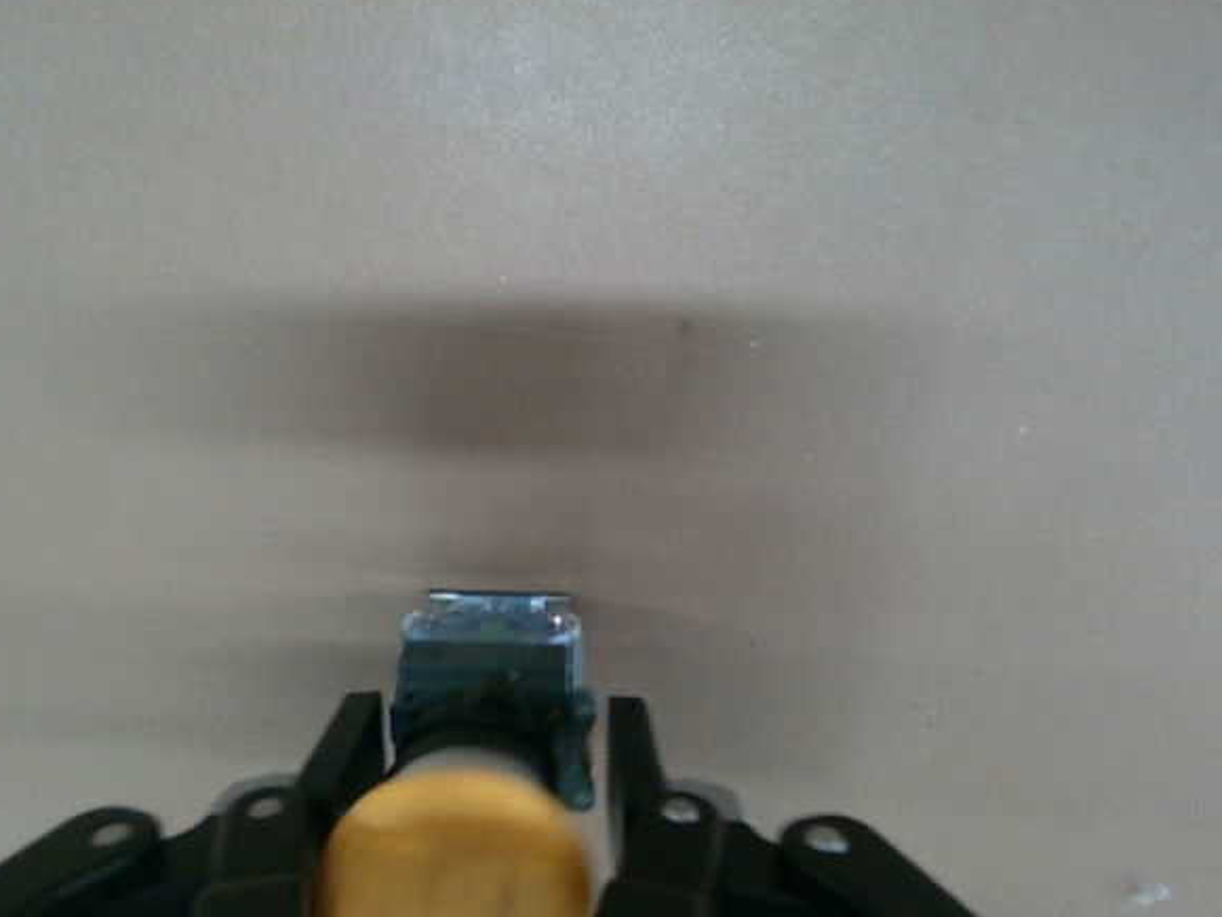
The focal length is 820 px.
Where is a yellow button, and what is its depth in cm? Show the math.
Pixel: (456, 856)
Edge pixels: (323, 860), (584, 860)
Apparent size = 584 − 323 = 261 px
Physical size ≈ 3.6 cm
Distance = focal length × physical size ÷ apparent size = 820 × 3.6 ÷ 261 = 11.3 cm
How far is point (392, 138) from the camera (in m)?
0.158
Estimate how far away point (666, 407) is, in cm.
16.9
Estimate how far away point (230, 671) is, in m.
0.188
